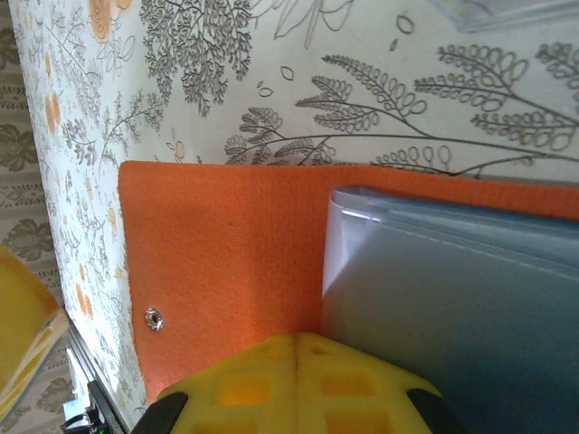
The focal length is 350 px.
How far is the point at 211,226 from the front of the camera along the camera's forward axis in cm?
9.8

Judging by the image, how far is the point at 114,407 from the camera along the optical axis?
1.196 ft

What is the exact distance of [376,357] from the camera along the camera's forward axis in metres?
0.080

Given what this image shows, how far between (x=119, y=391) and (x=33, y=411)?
40.4 cm

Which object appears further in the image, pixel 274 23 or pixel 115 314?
pixel 115 314

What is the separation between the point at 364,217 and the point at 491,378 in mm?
36

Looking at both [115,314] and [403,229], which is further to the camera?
[115,314]

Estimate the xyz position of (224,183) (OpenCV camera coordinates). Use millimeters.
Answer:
(-18, -9, 92)

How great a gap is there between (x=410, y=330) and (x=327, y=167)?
0.128 feet

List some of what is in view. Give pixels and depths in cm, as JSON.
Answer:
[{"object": "orange card holder", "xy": [227, 253], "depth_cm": 9.7}]

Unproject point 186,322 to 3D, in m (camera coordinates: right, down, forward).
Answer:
(-0.034, 0.034, 0.115)

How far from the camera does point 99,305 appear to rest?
0.332 metres

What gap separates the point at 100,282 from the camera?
12.11 inches

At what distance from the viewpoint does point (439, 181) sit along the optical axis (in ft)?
0.214

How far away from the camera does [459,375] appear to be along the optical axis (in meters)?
0.065

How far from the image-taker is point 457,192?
0.206ft

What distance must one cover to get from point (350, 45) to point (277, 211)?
0.135 feet

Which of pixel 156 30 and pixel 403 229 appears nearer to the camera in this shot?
pixel 403 229
